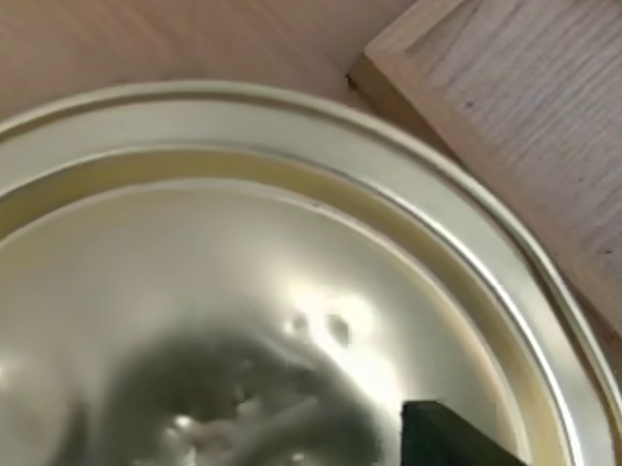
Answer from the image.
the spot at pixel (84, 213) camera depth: 14 centimetres
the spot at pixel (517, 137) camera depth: 21 centimetres
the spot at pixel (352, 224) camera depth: 14 centimetres
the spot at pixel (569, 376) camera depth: 14 centimetres
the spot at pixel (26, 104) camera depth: 21 centimetres
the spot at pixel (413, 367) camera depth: 14 centimetres
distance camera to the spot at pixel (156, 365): 13 centimetres
